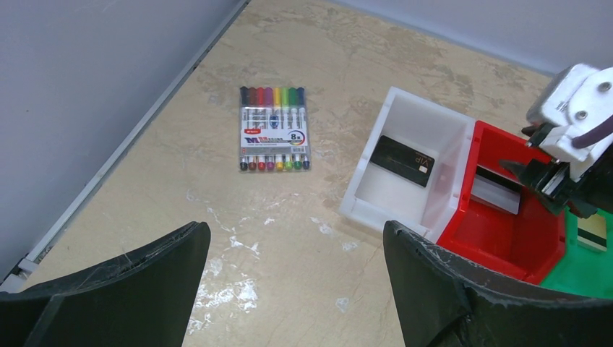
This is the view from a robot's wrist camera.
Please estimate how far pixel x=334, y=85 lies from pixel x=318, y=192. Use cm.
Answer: The distance is about 19.8 cm.
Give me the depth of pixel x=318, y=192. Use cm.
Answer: Roughly 42.2 cm.
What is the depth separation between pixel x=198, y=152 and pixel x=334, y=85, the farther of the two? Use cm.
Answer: 8.3 cm, approximately.
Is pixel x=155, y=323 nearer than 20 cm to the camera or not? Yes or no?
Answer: Yes
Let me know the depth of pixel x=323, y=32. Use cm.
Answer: Roughly 57.3 cm from the viewpoint.
